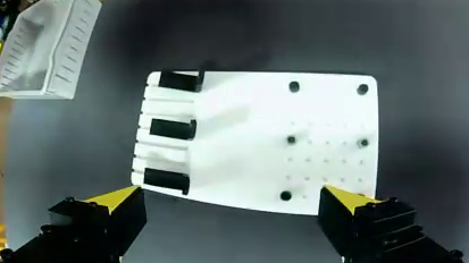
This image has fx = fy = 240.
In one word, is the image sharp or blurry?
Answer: Blurry
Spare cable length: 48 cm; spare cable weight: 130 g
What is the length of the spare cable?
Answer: The spare cable is 48 cm long.
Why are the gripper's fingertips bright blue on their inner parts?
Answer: They're yellow, not blue.
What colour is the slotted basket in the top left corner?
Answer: The slotted basket is white.
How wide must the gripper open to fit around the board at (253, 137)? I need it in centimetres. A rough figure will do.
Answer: 16 cm
